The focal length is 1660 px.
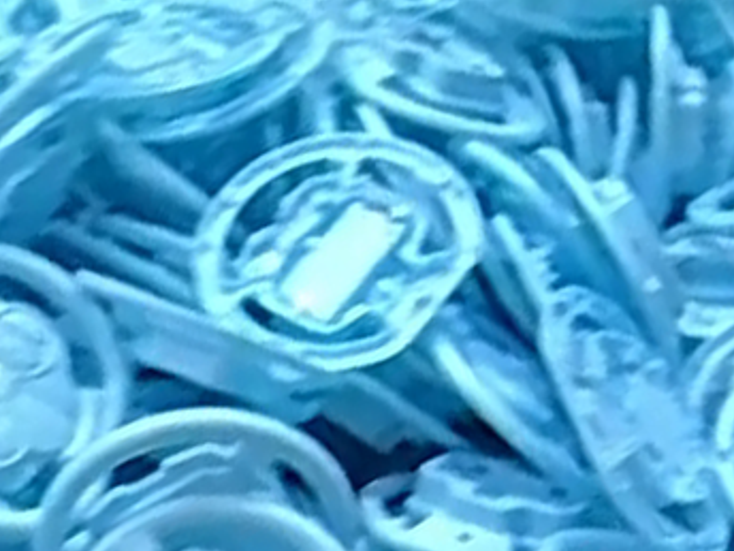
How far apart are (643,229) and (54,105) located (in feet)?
0.735

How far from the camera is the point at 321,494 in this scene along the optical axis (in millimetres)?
543

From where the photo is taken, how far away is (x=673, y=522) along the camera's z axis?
0.584 metres

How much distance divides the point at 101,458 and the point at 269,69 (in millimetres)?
218

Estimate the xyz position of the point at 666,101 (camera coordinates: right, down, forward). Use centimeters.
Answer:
(12.6, -7.2, 72.1)

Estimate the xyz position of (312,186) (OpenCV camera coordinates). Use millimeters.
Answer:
(-22, -34, 655)

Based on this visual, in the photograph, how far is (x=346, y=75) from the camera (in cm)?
69.4

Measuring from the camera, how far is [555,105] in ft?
2.453

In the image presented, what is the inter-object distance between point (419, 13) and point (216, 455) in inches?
12.08

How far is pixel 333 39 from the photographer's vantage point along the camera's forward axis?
693mm

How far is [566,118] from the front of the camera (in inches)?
29.13

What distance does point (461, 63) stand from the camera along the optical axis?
0.714m

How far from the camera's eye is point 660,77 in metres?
0.719

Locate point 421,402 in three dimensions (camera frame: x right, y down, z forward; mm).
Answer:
(21, 49, 643)

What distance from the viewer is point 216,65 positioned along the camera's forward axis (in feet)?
2.217
